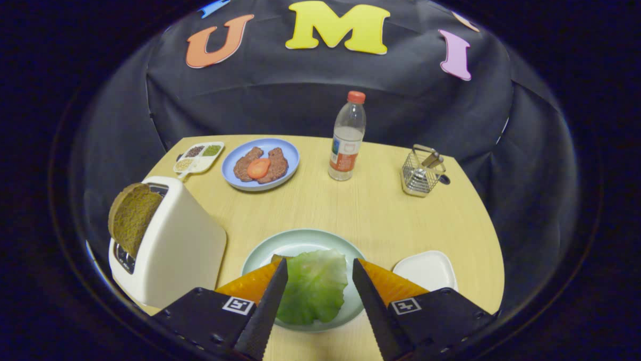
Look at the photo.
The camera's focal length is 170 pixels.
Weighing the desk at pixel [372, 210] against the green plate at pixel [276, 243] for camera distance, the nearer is the green plate.
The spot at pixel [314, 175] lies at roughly 43.5 cm from the camera.
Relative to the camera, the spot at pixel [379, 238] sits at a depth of 30.1 cm.
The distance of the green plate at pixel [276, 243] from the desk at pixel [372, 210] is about 21.3 cm.
